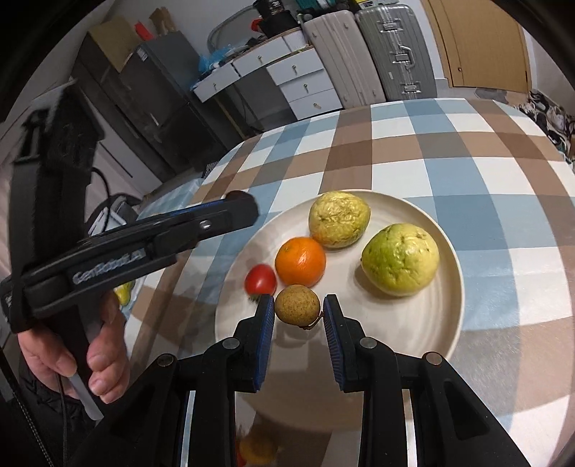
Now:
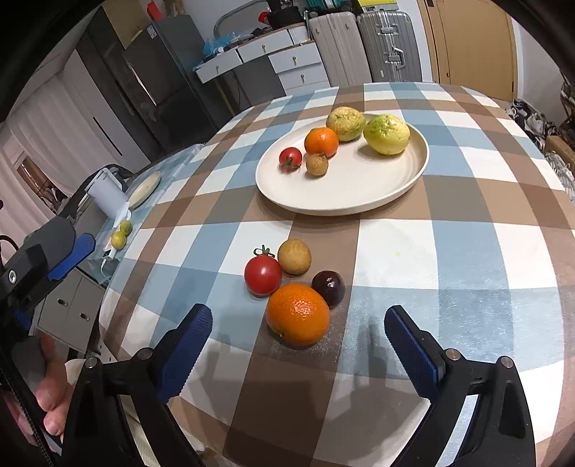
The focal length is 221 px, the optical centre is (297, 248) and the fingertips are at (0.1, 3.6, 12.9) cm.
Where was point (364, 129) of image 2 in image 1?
[363, 258]
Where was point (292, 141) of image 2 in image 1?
[269, 239]
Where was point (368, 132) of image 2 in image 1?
[369, 267]
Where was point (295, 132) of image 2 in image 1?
[274, 224]
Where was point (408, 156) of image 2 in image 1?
[432, 291]
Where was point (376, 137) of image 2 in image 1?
[380, 279]
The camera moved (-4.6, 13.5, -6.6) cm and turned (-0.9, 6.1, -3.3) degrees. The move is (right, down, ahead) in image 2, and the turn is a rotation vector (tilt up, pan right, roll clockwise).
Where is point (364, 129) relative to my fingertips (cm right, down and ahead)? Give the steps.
In image 1: (363, 258)
Lens distortion: too large to triangulate
Estimated depth ≈ 20.5 cm
Right of the camera ≈ 7.3 cm
Down from the camera ≈ -12.9 cm
Offset = (right, down, depth) − fingertips = (7.3, -12.9, 20.5) − (0.1, 3.6, 12.9) = (7.2, -16.5, 7.6) cm
Between the fingers? no
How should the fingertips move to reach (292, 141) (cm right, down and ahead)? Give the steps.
In image 1: (269, 239)
Lens distortion: too large to triangulate
Estimated depth ≈ 29.1 cm
Right of the camera ≈ -0.7 cm
Down from the camera ≈ -15.4 cm
Offset = (right, down, depth) − fingertips = (-0.7, -15.4, 29.1) − (0.1, 3.6, 12.9) = (-0.8, -19.0, 16.2) cm
Between the fingers? no
